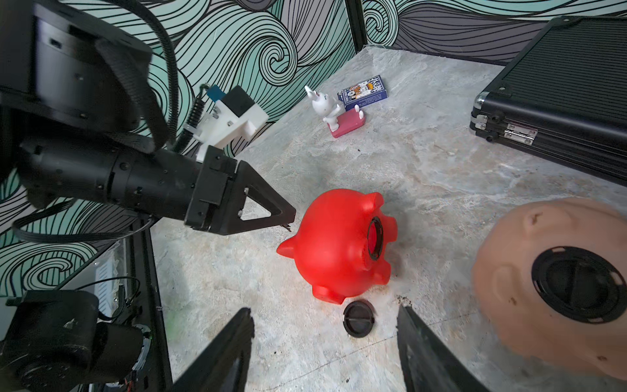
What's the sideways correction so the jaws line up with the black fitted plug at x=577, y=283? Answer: 16.9 centimeters right.
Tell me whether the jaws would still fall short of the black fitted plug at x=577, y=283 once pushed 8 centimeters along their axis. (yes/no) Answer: No.
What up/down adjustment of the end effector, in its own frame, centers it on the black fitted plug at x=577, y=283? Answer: 2.6 centimeters down.
